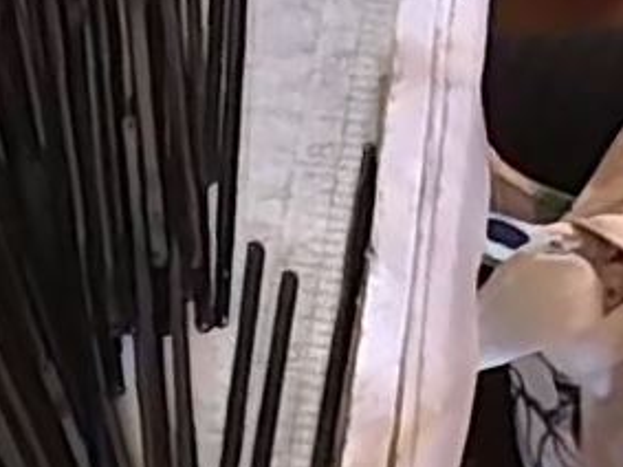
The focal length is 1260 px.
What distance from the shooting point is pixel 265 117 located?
0.994 feet

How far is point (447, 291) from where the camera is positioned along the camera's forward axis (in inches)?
11.09

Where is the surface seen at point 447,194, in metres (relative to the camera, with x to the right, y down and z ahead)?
(0.031, -0.009, 0.291)

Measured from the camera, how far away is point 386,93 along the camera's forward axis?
0.302 m

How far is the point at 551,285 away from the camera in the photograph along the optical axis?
0.384 metres

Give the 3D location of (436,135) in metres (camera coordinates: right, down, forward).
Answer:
(0.029, -0.023, 0.298)

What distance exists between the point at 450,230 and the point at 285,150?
44 millimetres

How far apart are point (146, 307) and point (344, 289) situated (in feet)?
0.147

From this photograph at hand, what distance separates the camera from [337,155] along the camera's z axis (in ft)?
0.984

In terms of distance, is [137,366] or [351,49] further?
[351,49]

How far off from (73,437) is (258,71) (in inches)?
4.00

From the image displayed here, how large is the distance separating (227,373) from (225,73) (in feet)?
0.248

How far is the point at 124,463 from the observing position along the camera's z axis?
0.862 feet

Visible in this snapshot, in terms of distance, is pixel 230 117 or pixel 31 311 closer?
pixel 31 311

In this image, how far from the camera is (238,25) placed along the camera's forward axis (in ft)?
1.024

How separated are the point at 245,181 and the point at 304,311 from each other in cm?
3.5

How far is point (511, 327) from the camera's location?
382mm

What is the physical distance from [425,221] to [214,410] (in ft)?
0.210

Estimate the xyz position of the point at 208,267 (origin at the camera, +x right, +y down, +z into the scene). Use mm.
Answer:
(-23, 8, 284)

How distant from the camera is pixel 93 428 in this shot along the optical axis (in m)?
0.264
